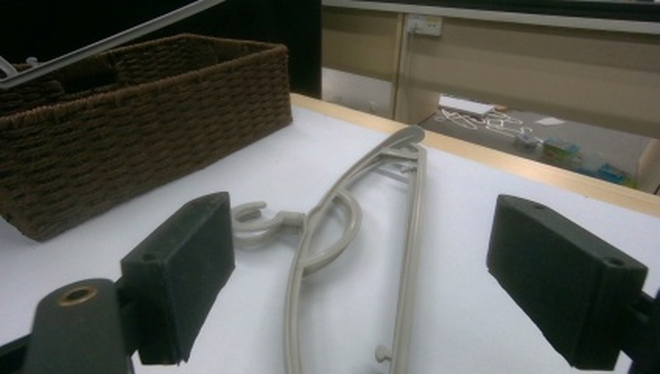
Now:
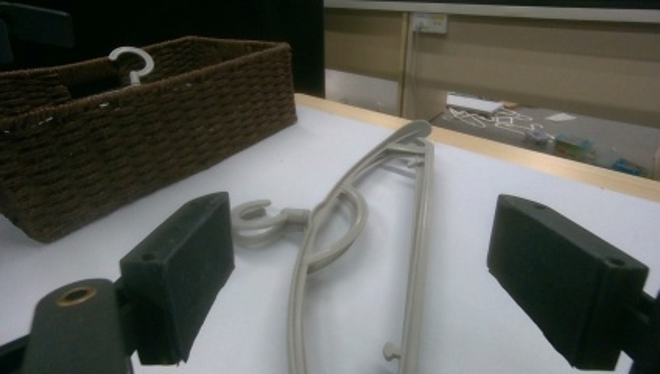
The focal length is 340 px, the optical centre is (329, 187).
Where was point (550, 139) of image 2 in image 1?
[539, 142]
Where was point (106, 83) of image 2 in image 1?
[101, 79]
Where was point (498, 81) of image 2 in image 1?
[490, 85]
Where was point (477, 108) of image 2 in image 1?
[468, 110]
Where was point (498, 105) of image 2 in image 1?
[490, 107]
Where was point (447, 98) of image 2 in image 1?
[440, 100]
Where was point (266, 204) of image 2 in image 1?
[262, 206]
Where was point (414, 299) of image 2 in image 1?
[406, 303]
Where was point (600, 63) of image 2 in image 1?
[588, 70]
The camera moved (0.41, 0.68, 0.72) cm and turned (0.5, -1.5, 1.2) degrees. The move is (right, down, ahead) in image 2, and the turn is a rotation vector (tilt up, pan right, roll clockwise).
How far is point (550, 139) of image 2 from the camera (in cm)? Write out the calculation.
Match in image 1: (539, 142)
Lens distortion: small
With the camera's turn undone = (539, 142) rotated by (-0.5, 1.5, -1.2) degrees = (550, 140)
Shift in y = 140 − 139 = 1 px, too small to triangulate
Estimated depth ≈ 179.9 cm
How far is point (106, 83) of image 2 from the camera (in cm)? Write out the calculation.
Match in image 1: (101, 79)
Lens distortion: small
With the camera's turn undone = (101, 79) rotated by (-0.5, 1.5, -1.2) degrees = (112, 89)
Shift in x = 112 − 106 = 6 px, too small to triangulate
Estimated depth ≈ 56.0 cm
